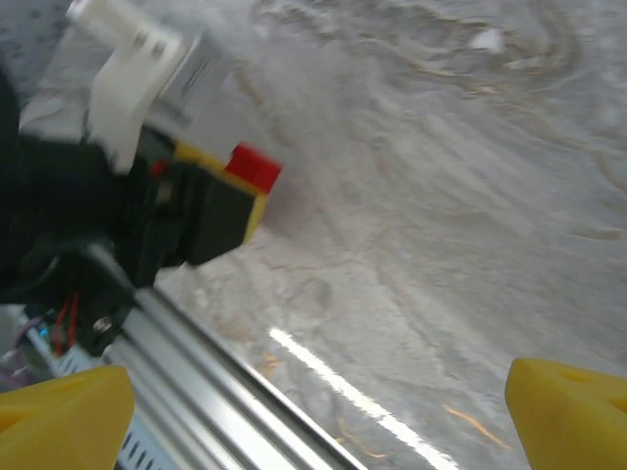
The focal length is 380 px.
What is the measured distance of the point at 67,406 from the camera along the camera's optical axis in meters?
0.071

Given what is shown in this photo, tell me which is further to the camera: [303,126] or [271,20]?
[271,20]

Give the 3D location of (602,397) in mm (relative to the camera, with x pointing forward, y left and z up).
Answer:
(70, -53, -30)

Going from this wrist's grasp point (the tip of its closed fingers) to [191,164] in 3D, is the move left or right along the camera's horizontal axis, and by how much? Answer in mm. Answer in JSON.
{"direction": "left", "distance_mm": 68}

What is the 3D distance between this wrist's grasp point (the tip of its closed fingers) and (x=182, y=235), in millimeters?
154

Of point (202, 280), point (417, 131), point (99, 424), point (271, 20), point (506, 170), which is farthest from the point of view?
point (271, 20)

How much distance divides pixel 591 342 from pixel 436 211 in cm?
11.4

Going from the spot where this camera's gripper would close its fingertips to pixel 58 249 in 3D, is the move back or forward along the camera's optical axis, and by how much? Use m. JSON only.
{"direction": "forward", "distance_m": 0.090}

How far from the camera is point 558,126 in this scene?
0.234m

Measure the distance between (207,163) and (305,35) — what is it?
0.160 meters

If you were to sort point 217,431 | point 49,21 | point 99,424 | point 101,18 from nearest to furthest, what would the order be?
point 99,424, point 101,18, point 217,431, point 49,21

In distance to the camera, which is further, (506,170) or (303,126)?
(303,126)

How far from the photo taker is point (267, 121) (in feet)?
1.091

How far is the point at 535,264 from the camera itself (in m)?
0.226

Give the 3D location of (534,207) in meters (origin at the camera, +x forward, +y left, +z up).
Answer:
(0.232, -0.134, 0.017)

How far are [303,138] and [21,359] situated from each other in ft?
1.317

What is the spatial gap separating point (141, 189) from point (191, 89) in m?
0.055

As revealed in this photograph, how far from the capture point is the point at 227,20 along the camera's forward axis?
379 millimetres

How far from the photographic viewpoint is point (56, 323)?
38.6cm

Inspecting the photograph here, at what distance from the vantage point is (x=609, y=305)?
0.679 feet

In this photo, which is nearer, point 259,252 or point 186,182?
point 186,182

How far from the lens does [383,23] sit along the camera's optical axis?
0.990 feet

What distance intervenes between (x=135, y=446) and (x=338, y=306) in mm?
223

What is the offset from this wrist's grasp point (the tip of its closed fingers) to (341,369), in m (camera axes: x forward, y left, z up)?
(0.170, -0.017, -0.057)

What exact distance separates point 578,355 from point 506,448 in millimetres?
66

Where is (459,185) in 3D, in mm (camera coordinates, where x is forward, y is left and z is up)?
(253, -96, 33)

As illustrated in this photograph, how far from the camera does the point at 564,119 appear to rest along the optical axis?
23.4 centimetres
